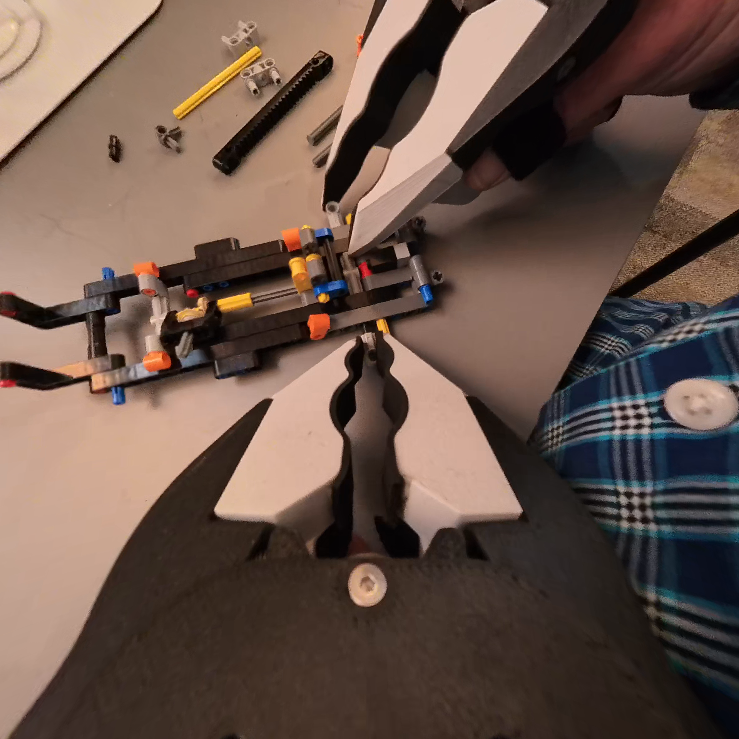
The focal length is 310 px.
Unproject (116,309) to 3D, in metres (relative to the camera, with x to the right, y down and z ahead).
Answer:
(-0.129, -0.031, 0.157)

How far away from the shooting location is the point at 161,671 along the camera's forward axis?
0.04 meters

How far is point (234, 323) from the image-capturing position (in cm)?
16.4

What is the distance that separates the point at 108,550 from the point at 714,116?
177.4 cm

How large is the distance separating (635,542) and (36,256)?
293 millimetres

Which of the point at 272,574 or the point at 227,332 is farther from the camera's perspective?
the point at 227,332

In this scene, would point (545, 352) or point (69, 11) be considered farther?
point (69, 11)

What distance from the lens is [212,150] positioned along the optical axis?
19.2cm

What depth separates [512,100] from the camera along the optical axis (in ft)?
0.31

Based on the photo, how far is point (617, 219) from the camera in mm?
166

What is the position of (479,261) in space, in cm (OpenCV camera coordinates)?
(5.8, -5.7, 16.5)

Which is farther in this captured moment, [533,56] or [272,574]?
[533,56]

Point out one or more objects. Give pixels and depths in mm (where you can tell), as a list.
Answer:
- lego model (239, 296): 153 mm
- grey table (80, 480): 150 mm
- small grey pin (368, 340)
- plaid shirt (639, 460): 69 mm

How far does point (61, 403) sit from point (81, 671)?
0.17 meters

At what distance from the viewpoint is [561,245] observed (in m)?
0.17

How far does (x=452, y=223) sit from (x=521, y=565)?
0.542 ft

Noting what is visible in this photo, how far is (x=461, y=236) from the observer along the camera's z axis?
0.17 m

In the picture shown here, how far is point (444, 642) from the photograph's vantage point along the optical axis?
0.142 feet
